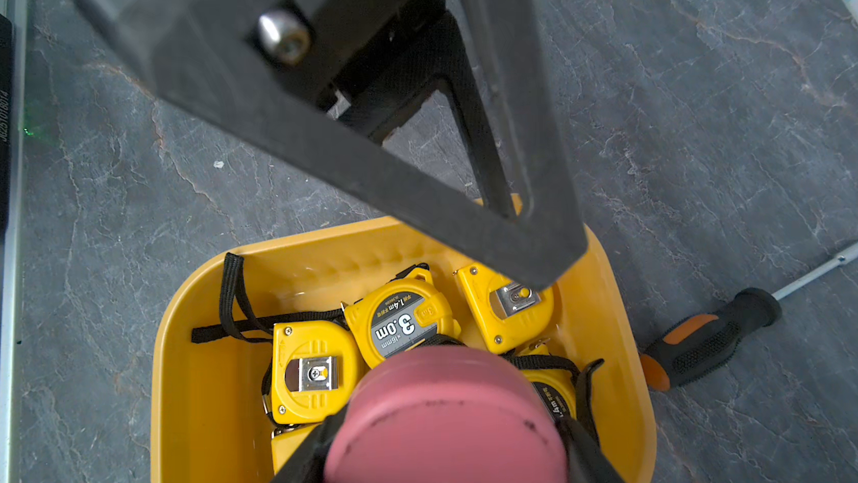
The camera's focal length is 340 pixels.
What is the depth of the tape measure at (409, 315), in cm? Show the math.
True size ≈ 6.1 cm
Endpoints: (356, 341), (445, 298)
Size in the image = sqrt((445 - 356)^2 + (341 - 298)^2) = 99 px
Depth = focal length * true size / size in the image = 340 * 6.1 / 99 = 20.9 cm
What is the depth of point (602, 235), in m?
0.257
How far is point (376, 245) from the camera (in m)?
0.217
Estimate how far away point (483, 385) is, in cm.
7.8
